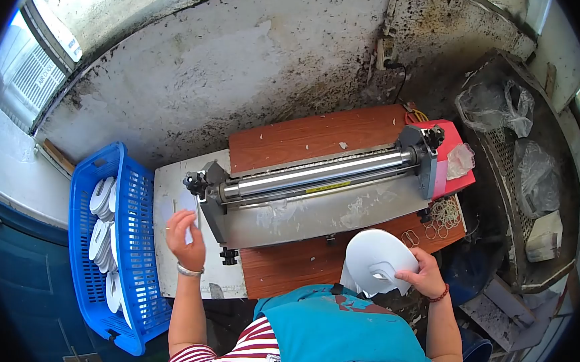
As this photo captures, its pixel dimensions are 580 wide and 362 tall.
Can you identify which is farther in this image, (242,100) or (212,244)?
(242,100)

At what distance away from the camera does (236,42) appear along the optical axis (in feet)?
1.621

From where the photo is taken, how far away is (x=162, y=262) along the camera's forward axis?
2.110 feet

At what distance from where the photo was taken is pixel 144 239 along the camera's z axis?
2.079 feet

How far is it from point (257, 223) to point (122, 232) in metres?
0.482

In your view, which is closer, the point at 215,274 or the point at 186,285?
the point at 186,285

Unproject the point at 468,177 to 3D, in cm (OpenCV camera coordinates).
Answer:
(52.6, -0.3, 43.3)

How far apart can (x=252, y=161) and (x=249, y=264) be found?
0.360 metres

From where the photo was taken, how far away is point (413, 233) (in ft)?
1.914

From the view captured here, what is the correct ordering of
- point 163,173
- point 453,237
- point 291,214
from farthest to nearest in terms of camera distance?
point 163,173 > point 453,237 > point 291,214

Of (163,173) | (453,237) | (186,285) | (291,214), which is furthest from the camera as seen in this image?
(163,173)

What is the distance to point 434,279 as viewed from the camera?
28.9cm

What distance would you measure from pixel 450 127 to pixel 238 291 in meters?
0.857

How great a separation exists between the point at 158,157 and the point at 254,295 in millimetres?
855

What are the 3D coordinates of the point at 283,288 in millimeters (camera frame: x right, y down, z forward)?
(-20, 340, 587)

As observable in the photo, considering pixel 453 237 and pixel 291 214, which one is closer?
pixel 291 214

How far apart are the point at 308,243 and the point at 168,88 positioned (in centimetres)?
70.9

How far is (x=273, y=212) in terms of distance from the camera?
0.467m

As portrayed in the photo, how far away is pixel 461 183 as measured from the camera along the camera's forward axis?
437 millimetres

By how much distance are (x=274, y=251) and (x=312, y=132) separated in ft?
1.443

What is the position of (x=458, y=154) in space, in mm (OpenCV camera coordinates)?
(438, -63, 397)

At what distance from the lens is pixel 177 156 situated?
3.226 ft

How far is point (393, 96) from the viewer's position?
2.866 feet
